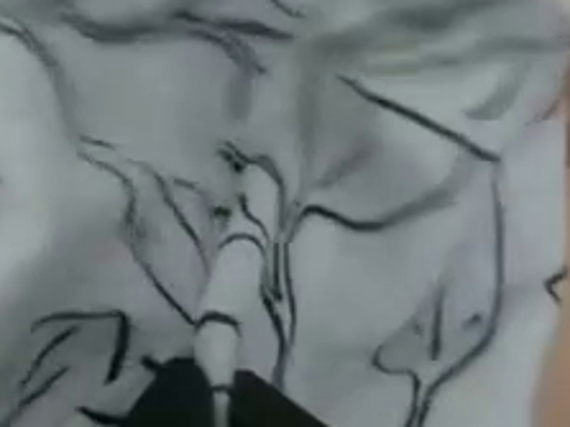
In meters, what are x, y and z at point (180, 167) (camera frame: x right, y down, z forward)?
(-0.019, -0.008, 0.148)

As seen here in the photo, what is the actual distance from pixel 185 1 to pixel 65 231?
0.050 m

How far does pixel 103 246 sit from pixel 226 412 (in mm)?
61

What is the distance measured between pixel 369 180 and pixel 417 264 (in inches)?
0.59

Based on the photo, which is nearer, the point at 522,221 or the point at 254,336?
the point at 254,336

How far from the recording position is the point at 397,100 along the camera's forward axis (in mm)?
140

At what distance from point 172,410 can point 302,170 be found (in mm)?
58

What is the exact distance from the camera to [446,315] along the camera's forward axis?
0.131m

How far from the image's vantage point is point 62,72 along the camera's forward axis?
0.156 metres

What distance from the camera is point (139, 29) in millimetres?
158

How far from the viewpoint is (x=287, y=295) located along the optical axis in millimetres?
125

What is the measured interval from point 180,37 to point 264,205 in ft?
0.155

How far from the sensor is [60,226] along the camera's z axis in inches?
5.67

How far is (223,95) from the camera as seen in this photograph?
151 millimetres

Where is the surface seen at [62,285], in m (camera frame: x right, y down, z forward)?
(-0.039, 0.013, 0.141)

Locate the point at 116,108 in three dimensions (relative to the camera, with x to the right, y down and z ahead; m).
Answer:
(-0.032, -0.020, 0.154)

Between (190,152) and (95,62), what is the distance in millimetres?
27

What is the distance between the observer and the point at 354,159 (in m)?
0.136

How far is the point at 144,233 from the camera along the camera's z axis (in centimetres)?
14.4

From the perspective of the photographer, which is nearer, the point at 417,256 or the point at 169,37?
the point at 417,256

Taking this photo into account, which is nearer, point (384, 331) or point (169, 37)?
point (384, 331)
